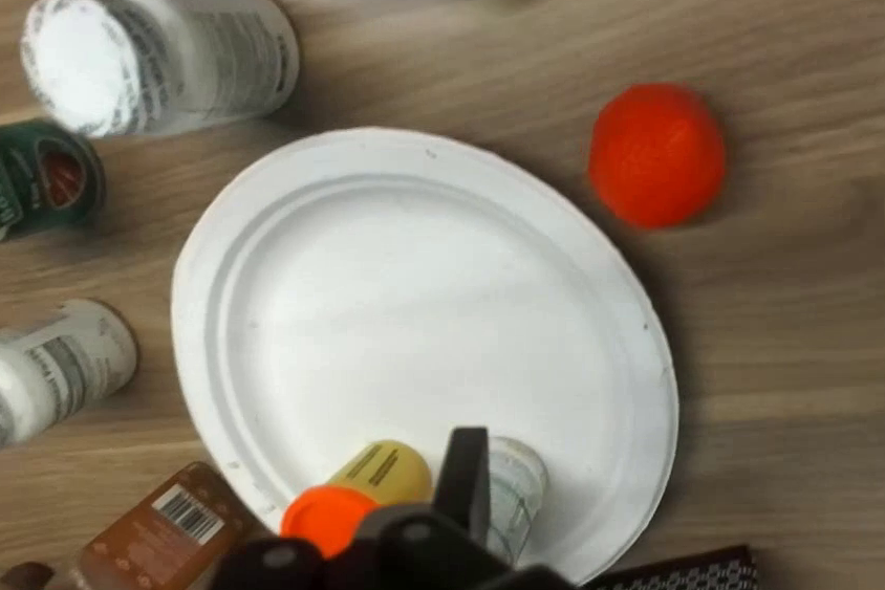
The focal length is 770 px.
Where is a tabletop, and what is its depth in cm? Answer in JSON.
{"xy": [875, 282], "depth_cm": 27.2}
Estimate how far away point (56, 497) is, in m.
0.423
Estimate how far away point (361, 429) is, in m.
0.351
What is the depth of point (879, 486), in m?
0.303
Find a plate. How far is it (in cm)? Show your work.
Position in the image: (403, 314)
Endpoints: (170, 299), (677, 389)
Size in the image = sqrt((677 - 170)^2 + (389 - 299)^2) = 515 px
Physical size: about 21.2 cm
Depth = focal length * physical size / size in the image = 770 * 21.2 / 515 = 31.7 cm
